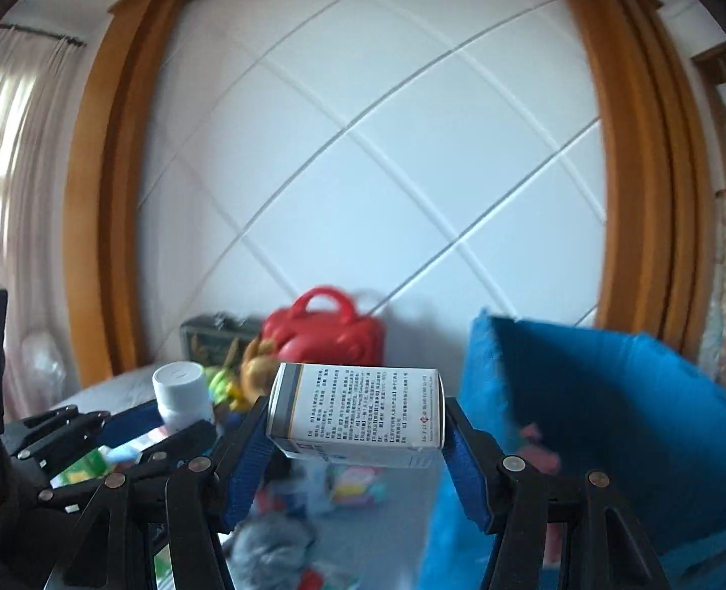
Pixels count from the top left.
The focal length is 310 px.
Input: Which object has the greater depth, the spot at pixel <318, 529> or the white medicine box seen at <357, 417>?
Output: The spot at pixel <318, 529>.
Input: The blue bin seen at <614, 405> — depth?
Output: About 38.5 cm.
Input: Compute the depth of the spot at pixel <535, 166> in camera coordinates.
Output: About 69.8 cm.
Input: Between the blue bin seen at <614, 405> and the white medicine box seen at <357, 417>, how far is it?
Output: About 54.9 cm.
